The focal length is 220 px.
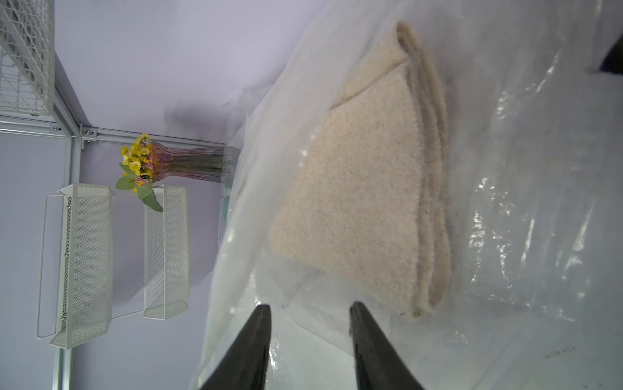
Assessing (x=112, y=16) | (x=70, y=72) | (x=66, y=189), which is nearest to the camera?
(x=112, y=16)

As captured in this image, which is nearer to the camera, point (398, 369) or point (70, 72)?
point (398, 369)

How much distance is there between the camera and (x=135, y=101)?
0.524 m

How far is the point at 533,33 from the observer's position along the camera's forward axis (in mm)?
155

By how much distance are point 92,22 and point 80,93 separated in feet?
0.761

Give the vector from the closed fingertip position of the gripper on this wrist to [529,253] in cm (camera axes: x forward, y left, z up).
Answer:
(6.3, -16.0, 0.9)

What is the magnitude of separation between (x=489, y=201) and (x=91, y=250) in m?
0.751

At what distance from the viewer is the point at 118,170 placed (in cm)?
63.7

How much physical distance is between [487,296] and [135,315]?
79.9cm

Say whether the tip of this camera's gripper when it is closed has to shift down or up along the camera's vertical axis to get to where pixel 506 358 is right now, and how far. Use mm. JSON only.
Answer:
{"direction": "down", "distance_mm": 70}

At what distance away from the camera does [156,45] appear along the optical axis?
38.0 centimetres

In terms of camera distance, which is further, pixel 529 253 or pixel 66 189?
pixel 66 189

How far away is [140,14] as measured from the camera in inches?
12.82

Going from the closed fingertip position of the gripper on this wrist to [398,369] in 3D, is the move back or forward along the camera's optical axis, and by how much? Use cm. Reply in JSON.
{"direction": "back", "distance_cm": 3.5}

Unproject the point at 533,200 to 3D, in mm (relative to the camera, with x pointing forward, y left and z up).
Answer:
(156, -162, -6)

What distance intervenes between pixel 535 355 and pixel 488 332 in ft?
0.088

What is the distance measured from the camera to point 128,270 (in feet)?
1.992

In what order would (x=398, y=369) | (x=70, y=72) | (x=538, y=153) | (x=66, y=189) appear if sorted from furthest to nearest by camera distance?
(x=66, y=189), (x=70, y=72), (x=538, y=153), (x=398, y=369)

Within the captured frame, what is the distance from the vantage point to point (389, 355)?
65mm

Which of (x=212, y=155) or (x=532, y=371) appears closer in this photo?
(x=532, y=371)

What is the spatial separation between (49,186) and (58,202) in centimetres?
4.3

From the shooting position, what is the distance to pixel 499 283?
171 millimetres

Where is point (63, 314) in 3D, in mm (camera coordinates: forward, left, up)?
(513, 577, -271)

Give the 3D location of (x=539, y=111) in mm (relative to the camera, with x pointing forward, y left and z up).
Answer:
(153, -163, 52)

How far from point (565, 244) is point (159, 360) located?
86.9cm

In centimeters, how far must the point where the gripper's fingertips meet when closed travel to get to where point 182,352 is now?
78.2

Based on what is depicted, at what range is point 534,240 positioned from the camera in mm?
156
